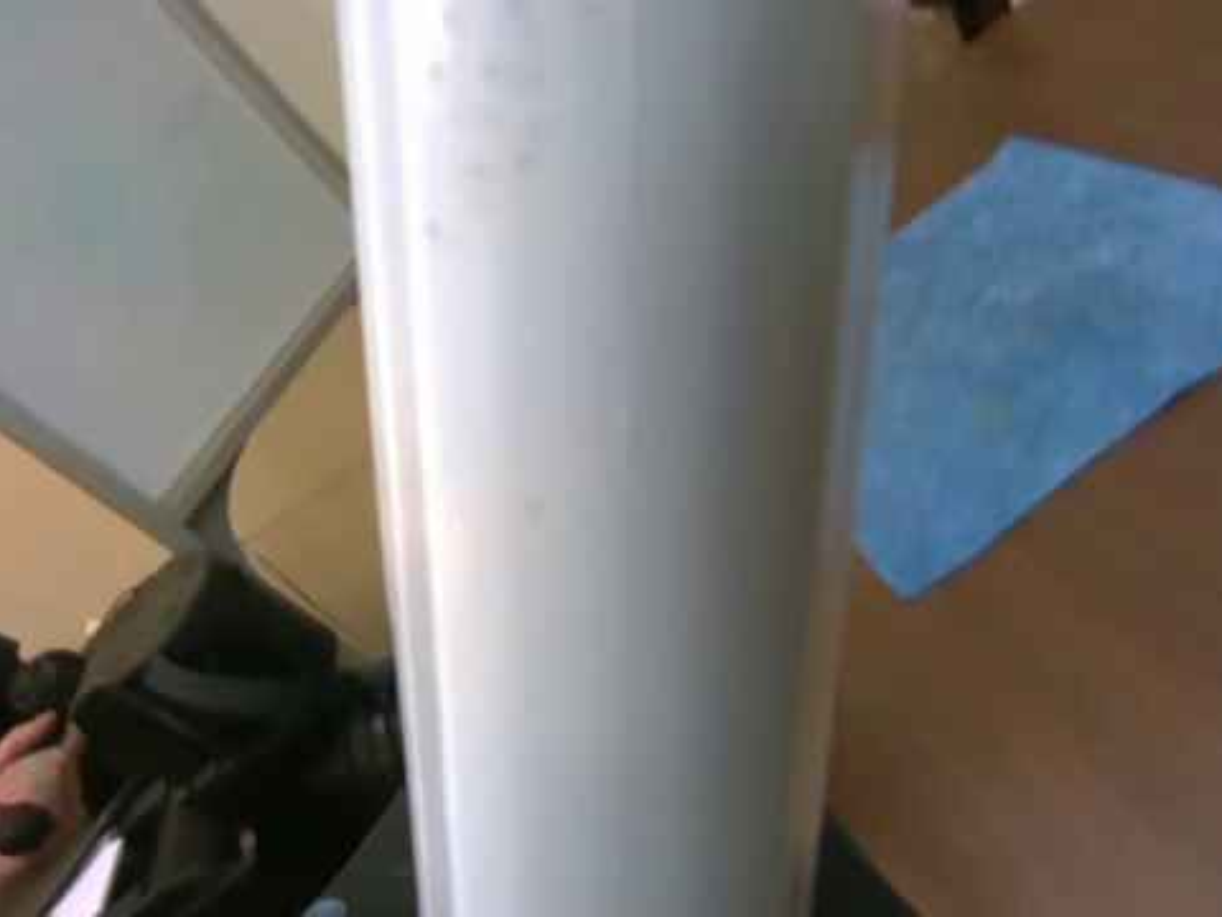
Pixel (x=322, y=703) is 23.3 cm above the work surface.
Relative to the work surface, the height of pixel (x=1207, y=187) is 0.0 cm.
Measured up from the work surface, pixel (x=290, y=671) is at 24.8 cm.
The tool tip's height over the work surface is 30.7 cm.
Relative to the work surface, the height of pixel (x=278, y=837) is 20.6 cm.
